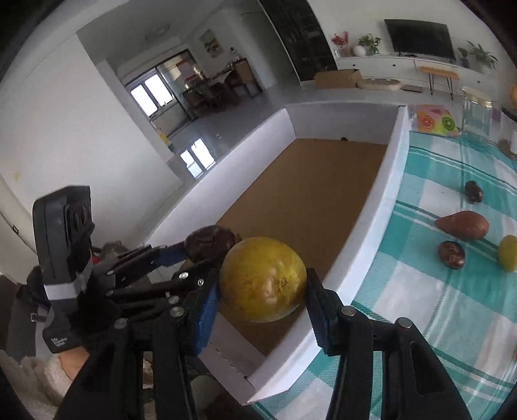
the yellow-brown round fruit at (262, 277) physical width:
4.6 centimeters
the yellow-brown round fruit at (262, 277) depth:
9.1 centimeters
